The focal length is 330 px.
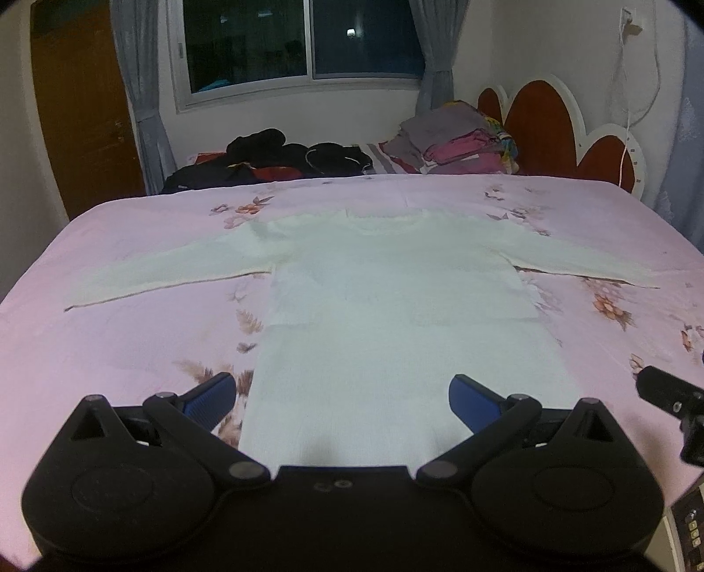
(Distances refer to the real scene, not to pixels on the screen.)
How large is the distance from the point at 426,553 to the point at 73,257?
2.551ft

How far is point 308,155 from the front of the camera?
140.5cm

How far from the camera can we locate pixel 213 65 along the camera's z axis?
1598 mm

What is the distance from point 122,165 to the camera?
1.780m

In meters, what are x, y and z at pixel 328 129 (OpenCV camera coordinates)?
(-0.103, -1.103, 1.945)

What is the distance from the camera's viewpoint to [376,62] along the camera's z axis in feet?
5.674

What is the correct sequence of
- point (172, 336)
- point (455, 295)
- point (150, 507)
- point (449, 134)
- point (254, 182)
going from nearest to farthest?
point (150, 507)
point (172, 336)
point (455, 295)
point (254, 182)
point (449, 134)

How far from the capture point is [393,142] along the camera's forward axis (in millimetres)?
1900

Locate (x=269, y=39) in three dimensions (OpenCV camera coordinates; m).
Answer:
(-0.471, -1.636, 1.555)

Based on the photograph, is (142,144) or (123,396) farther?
(142,144)

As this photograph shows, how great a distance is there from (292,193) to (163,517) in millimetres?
699

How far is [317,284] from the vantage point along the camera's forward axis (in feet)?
1.473

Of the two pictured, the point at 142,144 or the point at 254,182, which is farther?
the point at 142,144

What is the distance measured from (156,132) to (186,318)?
6.239 feet

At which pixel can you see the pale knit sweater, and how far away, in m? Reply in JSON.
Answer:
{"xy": [396, 317], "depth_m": 0.398}

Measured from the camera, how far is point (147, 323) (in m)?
0.394

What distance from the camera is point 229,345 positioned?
0.369 m

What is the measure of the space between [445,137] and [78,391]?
1771 mm
